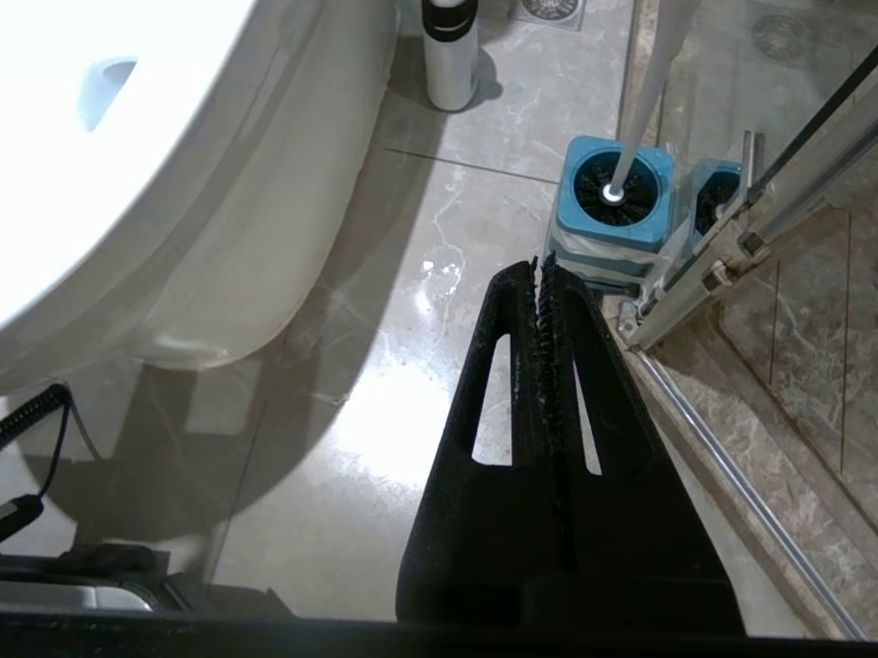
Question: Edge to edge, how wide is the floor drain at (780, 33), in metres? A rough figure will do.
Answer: 0.08 metres

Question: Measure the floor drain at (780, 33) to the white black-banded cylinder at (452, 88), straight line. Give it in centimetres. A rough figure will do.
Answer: 45 centimetres

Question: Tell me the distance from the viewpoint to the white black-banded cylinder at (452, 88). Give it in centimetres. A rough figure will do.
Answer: 75 centimetres

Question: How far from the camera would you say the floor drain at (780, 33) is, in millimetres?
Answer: 816 millimetres

